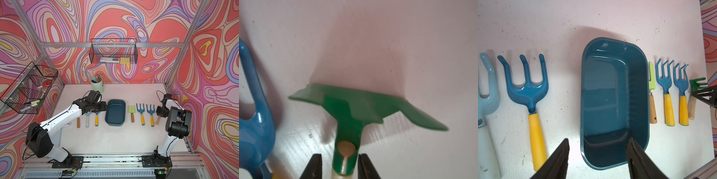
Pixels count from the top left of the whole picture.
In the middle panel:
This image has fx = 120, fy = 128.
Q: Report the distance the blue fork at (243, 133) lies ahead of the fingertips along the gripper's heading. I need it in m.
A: The blue fork at (243, 133) is 0.013 m ahead.
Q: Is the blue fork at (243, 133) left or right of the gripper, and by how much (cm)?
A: Should be 8.1 cm to the left.
